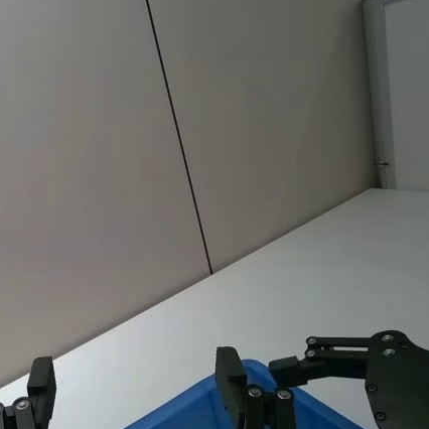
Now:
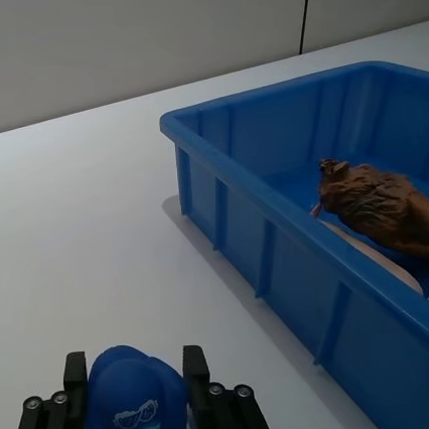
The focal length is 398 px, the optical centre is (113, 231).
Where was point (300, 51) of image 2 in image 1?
[211, 271]
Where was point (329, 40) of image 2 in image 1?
[233, 255]
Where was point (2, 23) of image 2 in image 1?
out of view
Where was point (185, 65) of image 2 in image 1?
[113, 312]
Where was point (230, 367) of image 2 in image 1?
out of view
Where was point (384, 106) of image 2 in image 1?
hidden
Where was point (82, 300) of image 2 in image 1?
out of view
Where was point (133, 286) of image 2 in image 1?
out of view
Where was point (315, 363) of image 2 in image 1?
out of view
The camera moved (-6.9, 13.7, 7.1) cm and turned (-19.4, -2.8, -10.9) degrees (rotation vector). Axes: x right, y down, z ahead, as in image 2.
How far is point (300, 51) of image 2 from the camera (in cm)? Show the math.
In image 1: (211, 271)
Lens distortion: small
With the camera's turn undone = (211, 271) rotated by (19.4, 2.8, 10.9) degrees = (237, 155)
Shift in y = 155 - 51 = 104 px
Pixels from centre = 155 - 231 = -76 px
Depth = (focal length × move down - pixels from centre × move ahead) / shift = (398 × 13.7 - (-76) × 7.1) / 104 = (5452.6 - (-539.6)) / 104 = 5992.2 / 104 = 57.6 cm
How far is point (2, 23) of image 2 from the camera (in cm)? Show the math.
In image 1: out of view, so can't triangulate
Depth ≈ 42.0 cm
